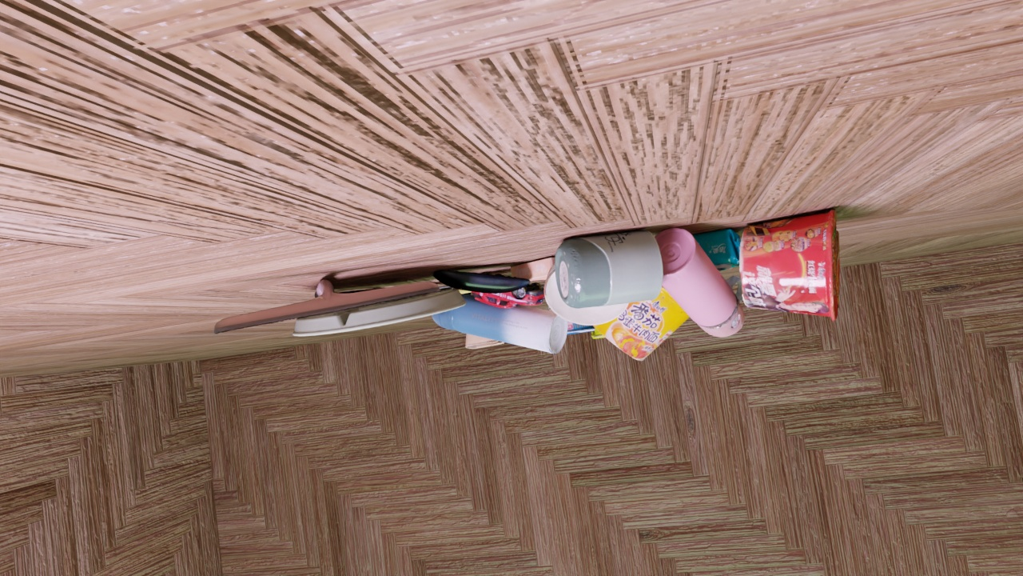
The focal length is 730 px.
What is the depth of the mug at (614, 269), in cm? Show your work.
Opposite edges: (554, 277), (663, 265)
Physical size parallel to the image plane ≈ 12.7 cm
Size in the image = sqrt((663 - 554)^2 + (277 - 265)^2) = 110 px
Distance = focal length * physical size / size in the image = 730 * 12.7 / 110 = 84.3 cm
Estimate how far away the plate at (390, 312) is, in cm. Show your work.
Opposite edges: (293, 333), (463, 297)
Physical size parallel to the image plane ≈ 23.0 cm
Size in the image = sqrt((463 - 293)^2 + (333 - 297)^2) = 174 px
Distance = focal length * physical size / size in the image = 730 * 23.0 / 174 = 96.5 cm
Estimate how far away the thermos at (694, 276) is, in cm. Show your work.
Opposite edges: (658, 233), (733, 335)
Physical size parallel to the image plane ≈ 16.0 cm
Size in the image = sqrt((733 - 658)^2 + (335 - 233)^2) = 127 px
Distance = focal length * physical size / size in the image = 730 * 16.0 / 127 = 92.0 cm
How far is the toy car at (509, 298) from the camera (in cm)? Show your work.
Opposite edges: (472, 295), (543, 288)
Physical size parallel to the image plane ≈ 10.8 cm
Size in the image = sqrt((543 - 472)^2 + (295 - 288)^2) = 71 px
Distance = focal length * physical size / size in the image = 730 * 10.8 / 71 = 111.0 cm
